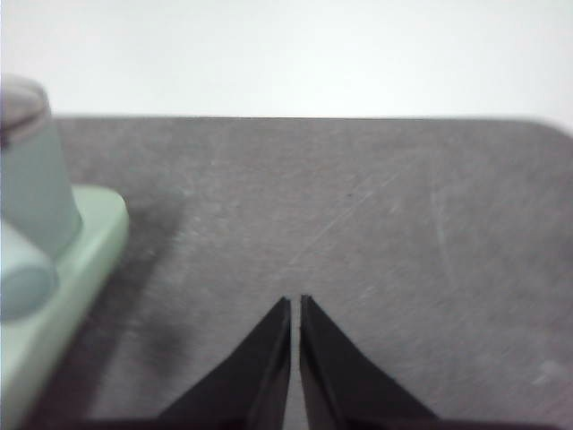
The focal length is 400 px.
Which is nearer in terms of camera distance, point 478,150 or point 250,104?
point 478,150

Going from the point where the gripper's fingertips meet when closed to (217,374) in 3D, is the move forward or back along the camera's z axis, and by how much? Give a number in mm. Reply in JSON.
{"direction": "back", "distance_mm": 44}

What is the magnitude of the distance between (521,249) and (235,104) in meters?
0.513

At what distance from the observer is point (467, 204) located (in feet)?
1.457

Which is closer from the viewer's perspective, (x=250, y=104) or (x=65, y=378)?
(x=65, y=378)

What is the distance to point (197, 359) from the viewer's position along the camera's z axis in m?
0.267

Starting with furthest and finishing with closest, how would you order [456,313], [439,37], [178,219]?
[439,37]
[178,219]
[456,313]

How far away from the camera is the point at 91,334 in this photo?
0.286 metres

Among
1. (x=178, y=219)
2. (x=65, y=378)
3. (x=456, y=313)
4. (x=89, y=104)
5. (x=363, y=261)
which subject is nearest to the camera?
(x=65, y=378)

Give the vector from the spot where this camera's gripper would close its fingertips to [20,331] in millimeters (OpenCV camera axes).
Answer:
(-146, 33, 92)

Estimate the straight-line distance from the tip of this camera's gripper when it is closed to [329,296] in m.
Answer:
0.201

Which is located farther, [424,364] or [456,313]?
[456,313]

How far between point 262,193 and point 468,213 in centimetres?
22.5

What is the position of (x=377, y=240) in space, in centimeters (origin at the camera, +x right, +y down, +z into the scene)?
(8.0, 2.6, 38.6)

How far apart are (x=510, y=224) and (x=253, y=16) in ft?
1.603

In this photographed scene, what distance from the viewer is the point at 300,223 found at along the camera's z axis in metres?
0.412

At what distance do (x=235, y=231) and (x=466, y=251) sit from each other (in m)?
0.219

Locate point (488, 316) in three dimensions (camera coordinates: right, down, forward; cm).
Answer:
(14.4, 7.6, 29.9)

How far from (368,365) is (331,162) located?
0.477m

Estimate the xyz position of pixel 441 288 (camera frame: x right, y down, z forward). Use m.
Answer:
(0.119, 0.060, 0.326)

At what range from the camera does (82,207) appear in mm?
324

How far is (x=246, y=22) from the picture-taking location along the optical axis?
647 millimetres

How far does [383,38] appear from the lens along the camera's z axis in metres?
0.656

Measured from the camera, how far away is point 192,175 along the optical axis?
51.2 centimetres

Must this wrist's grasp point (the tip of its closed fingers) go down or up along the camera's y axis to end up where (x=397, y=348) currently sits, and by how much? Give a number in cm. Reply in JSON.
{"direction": "down", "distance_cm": 6.2}

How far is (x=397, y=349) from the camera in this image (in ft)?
0.897

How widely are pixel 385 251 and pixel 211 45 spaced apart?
1.574 feet
